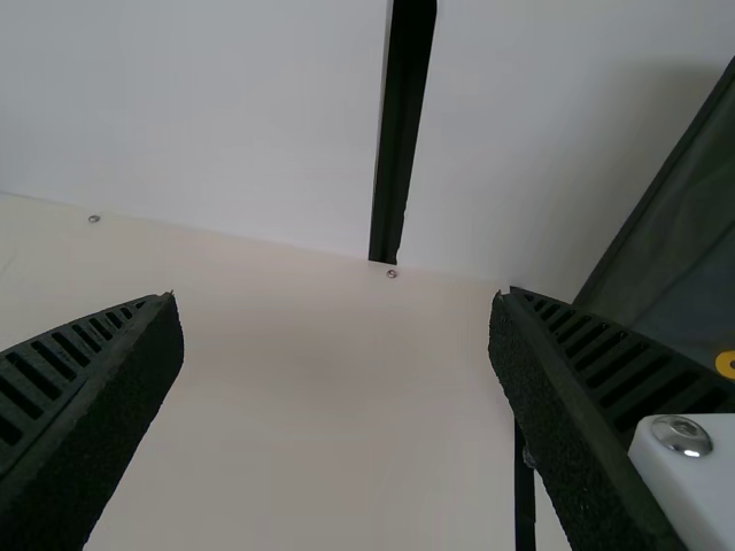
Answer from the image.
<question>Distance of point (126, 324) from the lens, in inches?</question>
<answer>3.8 inches</answer>
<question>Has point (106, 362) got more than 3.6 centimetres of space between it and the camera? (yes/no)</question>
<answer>yes</answer>
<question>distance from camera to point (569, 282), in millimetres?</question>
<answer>590 millimetres</answer>
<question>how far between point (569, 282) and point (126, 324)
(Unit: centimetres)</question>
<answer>58.6 centimetres</answer>
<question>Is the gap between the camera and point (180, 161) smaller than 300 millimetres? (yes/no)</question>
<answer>no</answer>
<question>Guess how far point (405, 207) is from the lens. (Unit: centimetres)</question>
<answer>55.3 centimetres</answer>
